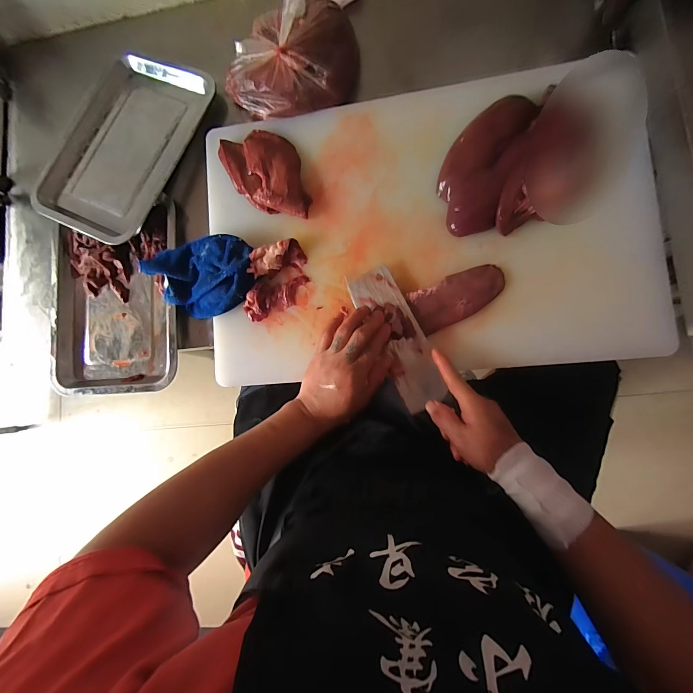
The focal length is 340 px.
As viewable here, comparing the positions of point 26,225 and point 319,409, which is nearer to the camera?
point 319,409

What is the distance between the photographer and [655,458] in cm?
115.7

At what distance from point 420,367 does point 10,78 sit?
2.921 ft

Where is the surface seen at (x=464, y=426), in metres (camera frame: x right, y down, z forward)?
(0.135, 0.091, 0.387)

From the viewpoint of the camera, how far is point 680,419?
112.8 centimetres

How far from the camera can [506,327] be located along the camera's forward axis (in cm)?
44.6

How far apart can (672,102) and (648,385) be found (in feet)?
3.722

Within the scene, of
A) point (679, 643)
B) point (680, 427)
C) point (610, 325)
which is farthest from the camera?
point (680, 427)

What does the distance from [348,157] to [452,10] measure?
10.56 inches

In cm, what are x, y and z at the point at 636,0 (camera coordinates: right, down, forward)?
(37.6, -44.9, 43.9)

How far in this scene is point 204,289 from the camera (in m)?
0.487

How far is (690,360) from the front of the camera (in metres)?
1.118

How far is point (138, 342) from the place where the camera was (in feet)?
1.713

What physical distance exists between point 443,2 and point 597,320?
0.511 m

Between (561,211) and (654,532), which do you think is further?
(654,532)

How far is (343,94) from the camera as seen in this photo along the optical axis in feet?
1.664

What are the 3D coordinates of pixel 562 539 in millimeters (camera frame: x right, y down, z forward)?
(207, 186, 325)

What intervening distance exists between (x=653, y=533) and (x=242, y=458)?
1.461 metres

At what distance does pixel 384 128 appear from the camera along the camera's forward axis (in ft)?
1.597

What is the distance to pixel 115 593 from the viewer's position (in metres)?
0.243

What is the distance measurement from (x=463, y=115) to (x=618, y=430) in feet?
4.202

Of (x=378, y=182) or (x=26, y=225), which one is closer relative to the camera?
(x=378, y=182)

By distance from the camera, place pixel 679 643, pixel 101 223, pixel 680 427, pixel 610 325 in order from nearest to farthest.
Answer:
pixel 679 643
pixel 610 325
pixel 101 223
pixel 680 427
